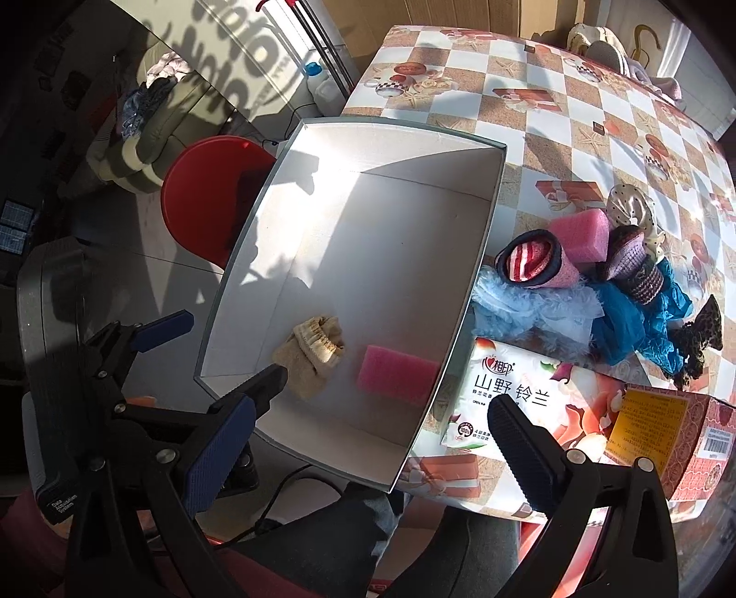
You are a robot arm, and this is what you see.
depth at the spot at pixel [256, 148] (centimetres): 56
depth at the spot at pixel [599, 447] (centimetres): 16
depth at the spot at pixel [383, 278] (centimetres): 30
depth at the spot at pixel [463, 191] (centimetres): 28
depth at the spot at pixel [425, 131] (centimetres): 21
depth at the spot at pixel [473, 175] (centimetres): 25
